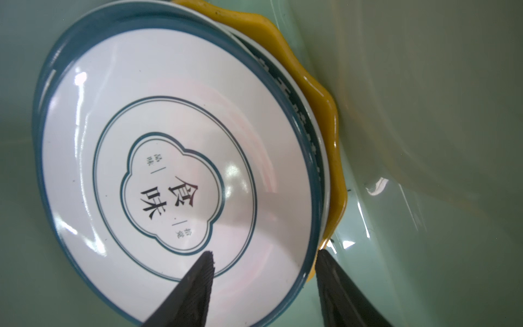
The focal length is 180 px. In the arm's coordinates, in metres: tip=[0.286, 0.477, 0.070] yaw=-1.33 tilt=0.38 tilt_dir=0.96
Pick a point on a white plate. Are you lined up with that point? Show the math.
White plate: at (169, 169)
Where the gripper would land: (267, 244)
Error right in the image ≈ -0.063 m
Error up in the image ≈ 0.038 m
Image right, in the arm's axes = (cos(yaw), sin(yaw)) = (cos(-1.33), sin(-1.33)) = (0.238, -0.971)
Image up, in the arm's axes = (-sin(yaw), cos(yaw)) = (0.971, 0.238)
Move = error right × image right + error up × image up = -0.063 × (0.238, -0.971) + 0.038 × (0.971, 0.238) = (0.022, 0.070) m
Target = tip + move = (0.286, 0.477) + (0.022, 0.070) = (0.308, 0.547) m
Distance to move = √(0.022² + 0.070²) = 0.073 m
Lined up (within 0.02 m)? 0.073 ≥ 0.02, so no
